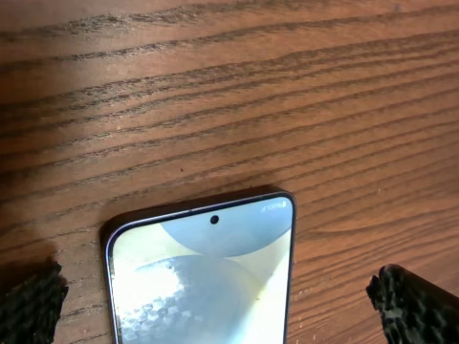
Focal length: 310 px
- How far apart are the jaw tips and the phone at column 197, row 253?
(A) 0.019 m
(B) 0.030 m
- A
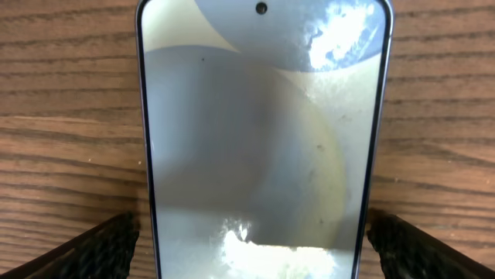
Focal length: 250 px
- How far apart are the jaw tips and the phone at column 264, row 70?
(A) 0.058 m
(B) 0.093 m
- A
